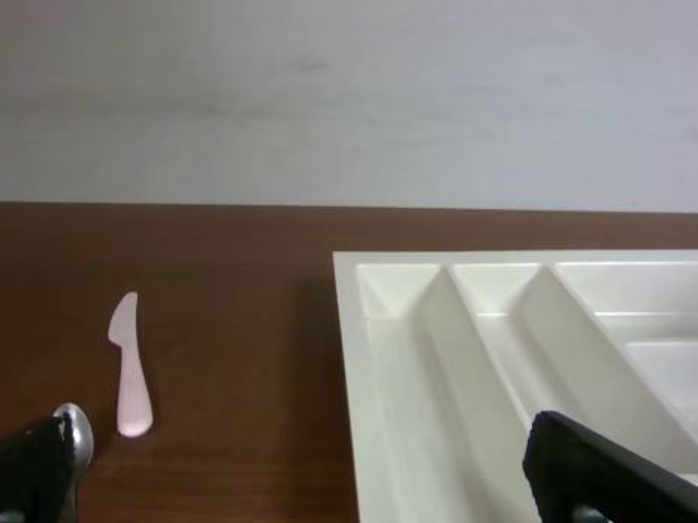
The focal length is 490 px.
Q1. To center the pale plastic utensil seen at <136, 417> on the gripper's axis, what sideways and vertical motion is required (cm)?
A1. left: 10.5 centimetres, down: 14.7 centimetres

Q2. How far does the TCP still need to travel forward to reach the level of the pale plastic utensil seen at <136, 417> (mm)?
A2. 164 millimetres

